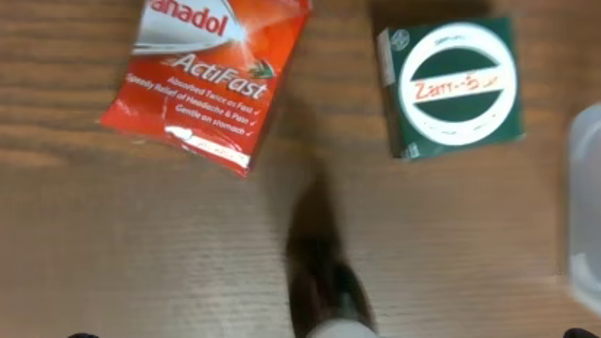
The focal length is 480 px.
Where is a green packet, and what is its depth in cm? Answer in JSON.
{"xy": [451, 82], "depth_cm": 22.7}
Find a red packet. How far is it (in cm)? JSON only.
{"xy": [220, 24], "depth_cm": 20.5}
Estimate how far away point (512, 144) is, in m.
0.263
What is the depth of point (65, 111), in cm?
23.8
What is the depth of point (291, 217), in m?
0.256
